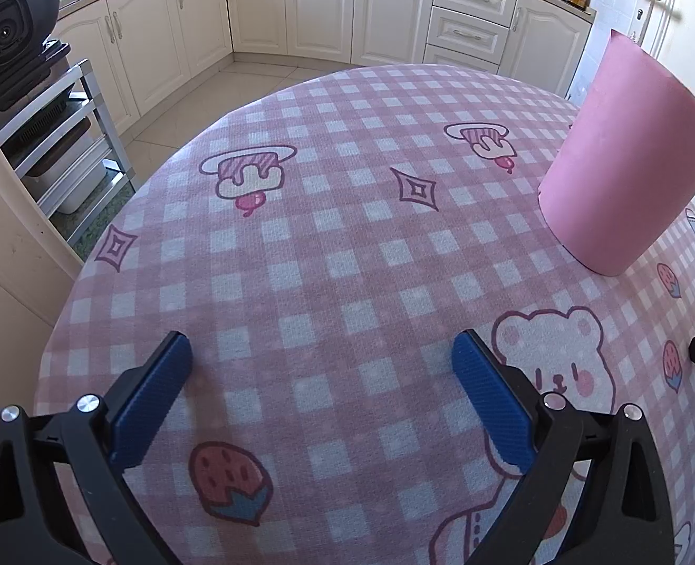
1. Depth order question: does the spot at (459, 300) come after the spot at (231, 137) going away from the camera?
No
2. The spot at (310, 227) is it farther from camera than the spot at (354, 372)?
Yes
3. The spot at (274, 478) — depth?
9.0 cm
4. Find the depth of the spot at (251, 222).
14.0 cm
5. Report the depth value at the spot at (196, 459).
8.9 cm
